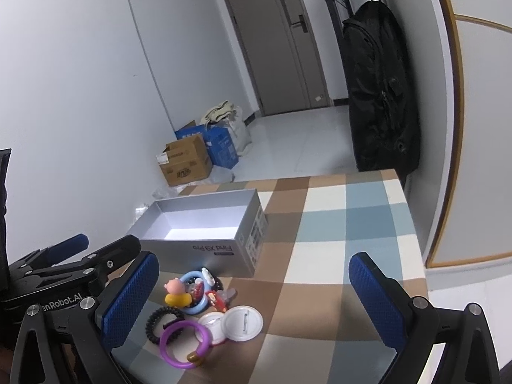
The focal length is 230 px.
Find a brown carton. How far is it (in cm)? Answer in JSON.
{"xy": [184, 163], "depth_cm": 122.9}
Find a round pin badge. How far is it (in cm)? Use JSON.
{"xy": [241, 324], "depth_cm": 19.2}
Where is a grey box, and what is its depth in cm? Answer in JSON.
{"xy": [217, 231], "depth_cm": 34.0}
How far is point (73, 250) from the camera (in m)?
0.179
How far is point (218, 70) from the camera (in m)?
1.980
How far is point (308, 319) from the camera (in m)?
0.182
